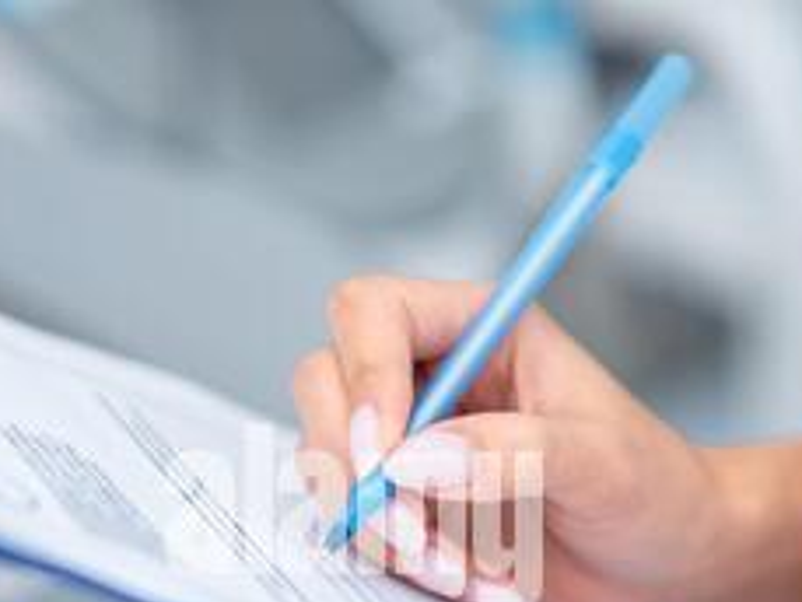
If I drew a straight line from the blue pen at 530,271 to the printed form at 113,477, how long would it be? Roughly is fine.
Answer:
approx. 138 millimetres
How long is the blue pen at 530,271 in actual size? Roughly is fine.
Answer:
approx. 157 millimetres
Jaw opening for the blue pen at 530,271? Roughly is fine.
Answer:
approx. 10 millimetres
